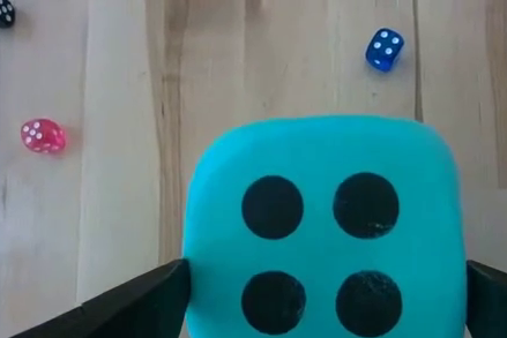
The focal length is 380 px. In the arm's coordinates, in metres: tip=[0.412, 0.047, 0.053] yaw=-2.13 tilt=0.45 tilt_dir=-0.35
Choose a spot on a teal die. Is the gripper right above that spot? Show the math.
Teal die: pixel (325, 250)
Spot straight below the gripper: (325, 273)
Offset right in the image: about 0.000 m
Offset up in the image: about 0.007 m
Image right, in the arm's axes = (cos(yaw), sin(yaw)) = (cos(-2.13), sin(-2.13)) = (-0.531, -0.848)
Image up, in the arm's axes = (-sin(yaw), cos(yaw)) = (0.848, -0.531)
Move = offset right * image right + offset up * image up = 0.000 * (-0.531, -0.848) + 0.007 * (0.848, -0.531) = (0.006, -0.004) m
Target = tip + move = (0.412, 0.047) + (0.006, -0.004) = (0.418, 0.043) m
Distance to move = sqrt(0.006^2 + (-0.004)^2) = 0.007 m
Lined up (within 0.02 m)? 0.007 < 0.02, so yes
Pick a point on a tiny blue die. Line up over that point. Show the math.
Tiny blue die: pixel (386, 43)
Spot straight below the gripper: (325, 273)
Offset right in the image: about 0.028 m
Offset up in the image: about 0.100 m
Image right, in the arm's axes = (cos(yaw), sin(yaw)) = (cos(-2.13), sin(-2.13)) = (-0.531, -0.848)
Image up, in the arm's axes = (-sin(yaw), cos(yaw)) = (0.848, -0.531)
Move = offset right * image right + offset up * image up = 0.028 * (-0.531, -0.848) + 0.100 * (0.848, -0.531) = (0.070, -0.077) m
Target = tip + move = (0.412, 0.047) + (0.070, -0.077) = (0.482, -0.030) m
Distance to move = sqrt(0.070^2 + (-0.077)^2) = 0.104 m
Lined up already (within 0.02 m)? 0.104 >= 0.02, so no
